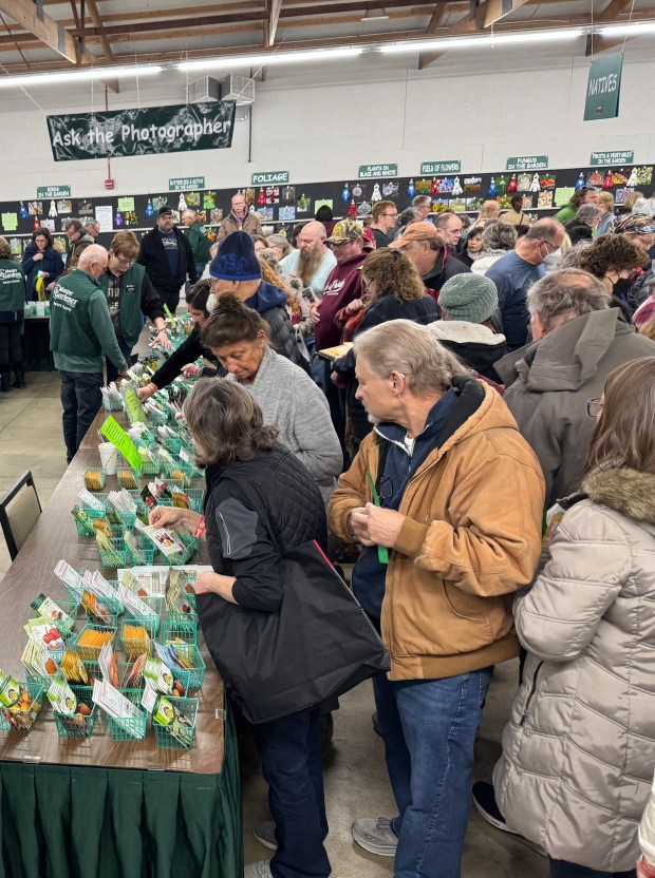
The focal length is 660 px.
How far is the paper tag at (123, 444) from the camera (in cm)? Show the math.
Edges: (102, 424), (141, 467)
Physical size: about 25.3 cm
Size in pixels = sqrt((141 - 102)^2 + (467 - 424)^2) = 58 px
Depth = focal length * physical size / size in pixels = 660 * 25.3 / 58 = 287.9 cm
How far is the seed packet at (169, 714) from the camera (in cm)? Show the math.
Edges: (146, 686), (190, 749)
Physical size: about 18.9 cm
Size in pixels = sqrt((190 - 146)^2 + (749 - 686)^2) = 77 px
Depth = focal length * physical size / size in pixels = 660 * 18.9 / 77 = 162.0 cm
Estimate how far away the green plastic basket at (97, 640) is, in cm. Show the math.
Edges: (74, 643), (114, 643)
Physical size: about 11.0 cm
Size in pixels = 114 - 74 = 40 px
Depth = focal length * physical size / size in pixels = 660 * 11.0 / 40 = 181.5 cm
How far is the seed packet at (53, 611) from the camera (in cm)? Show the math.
Edges: (32, 601), (75, 626)
Physical size: about 14.9 cm
Size in pixels = sqrt((75 - 32)^2 + (626 - 601)^2) = 50 px
Depth = focal length * physical size / size in pixels = 660 * 14.9 / 50 = 196.7 cm
